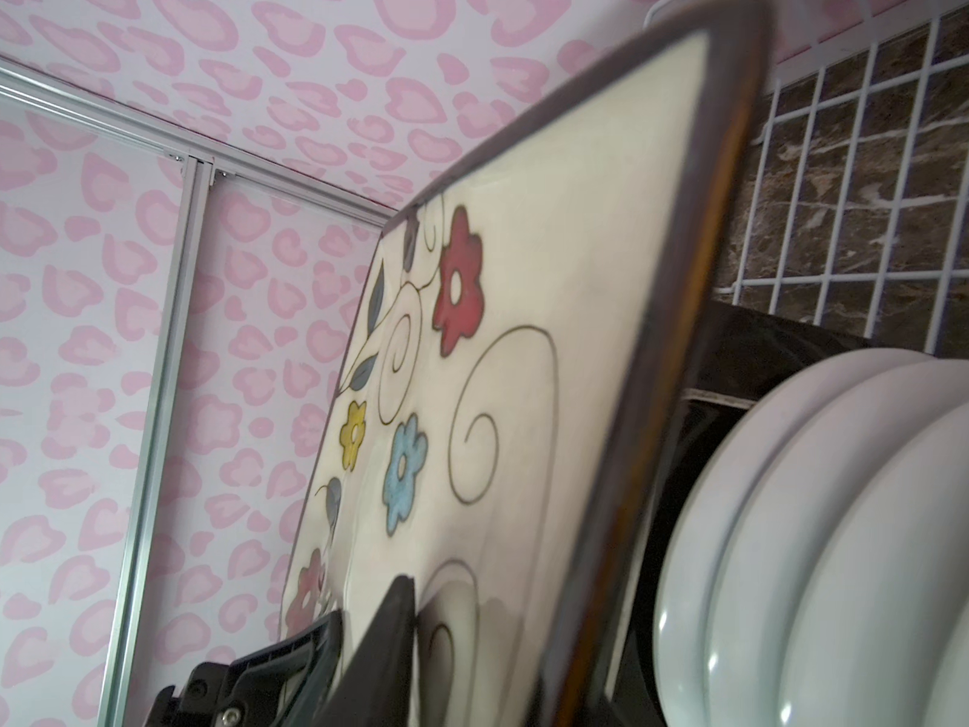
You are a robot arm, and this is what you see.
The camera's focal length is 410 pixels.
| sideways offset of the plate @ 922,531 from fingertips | right: 0.130 m |
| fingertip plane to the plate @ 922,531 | 0.022 m |
